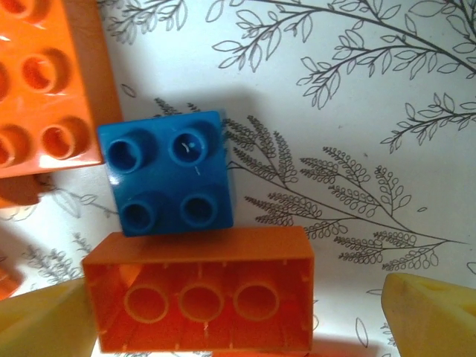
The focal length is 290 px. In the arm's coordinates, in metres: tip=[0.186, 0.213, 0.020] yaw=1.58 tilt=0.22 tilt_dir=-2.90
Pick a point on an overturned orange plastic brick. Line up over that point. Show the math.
Overturned orange plastic brick: pixel (199, 290)
Going straight down, the gripper lands at: (243, 288)
Offset right in the picture ≈ -0.013 m
Offset up in the picture ≈ 0.002 m
Picture right, in the arm's axes = (cos(yaw), sin(yaw)) = (cos(1.58), sin(1.58)) = (-0.009, 1.000)
Picture up, in the arm's axes = (-sin(yaw), cos(yaw)) = (-1.000, -0.009)
Move = offset right * picture right + offset up * picture up = -0.013 * (-0.009, 1.000) + 0.002 * (-1.000, -0.009) = (-0.002, -0.013) m
Goal = tip + move = (0.186, 0.213) + (-0.002, -0.013) = (0.184, 0.200) m
Distance to move = sqrt((-0.002)^2 + (-0.013)^2) = 0.013 m
Lined up to begin with (within 0.02 m)? 0.013 < 0.02, so yes
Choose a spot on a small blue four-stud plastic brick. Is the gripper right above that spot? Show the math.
Small blue four-stud plastic brick: pixel (169, 172)
Going straight down, the gripper lands at: (243, 288)
Offset right in the picture ≈ -0.018 m
Offset up in the picture ≈ 0.040 m
Picture right, in the arm's axes = (cos(yaw), sin(yaw)) = (cos(1.58), sin(1.58)) = (-0.009, 1.000)
Picture up, in the arm's axes = (-sin(yaw), cos(yaw)) = (-1.000, -0.009)
Move = offset right * picture right + offset up * picture up = -0.018 * (-0.009, 1.000) + 0.040 * (-1.000, -0.009) = (-0.040, -0.018) m
Goal = tip + move = (0.186, 0.213) + (-0.040, -0.018) = (0.146, 0.195) m
Distance to move = sqrt((-0.040)^2 + (-0.018)^2) = 0.044 m
Lined up (within 0.02 m)? 0.044 >= 0.02, so no
